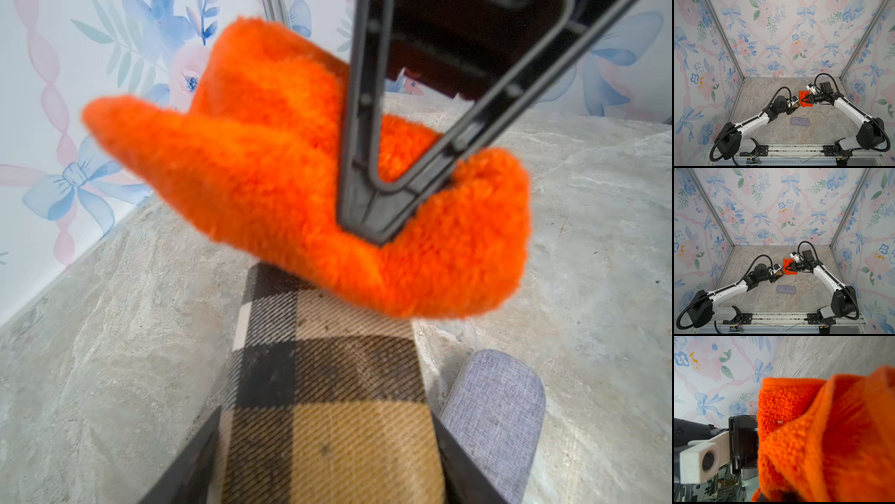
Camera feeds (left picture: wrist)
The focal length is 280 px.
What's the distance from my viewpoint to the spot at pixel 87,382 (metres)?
It's 0.298 m away.
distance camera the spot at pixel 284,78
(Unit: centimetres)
7.8 cm.
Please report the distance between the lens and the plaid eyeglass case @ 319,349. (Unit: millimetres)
Somewhere near 77 mm.
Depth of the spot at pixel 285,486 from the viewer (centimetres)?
Depth: 6.4 cm.
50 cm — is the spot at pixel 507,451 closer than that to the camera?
yes
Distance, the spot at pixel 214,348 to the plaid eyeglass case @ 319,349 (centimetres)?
Just about 27.2 cm.
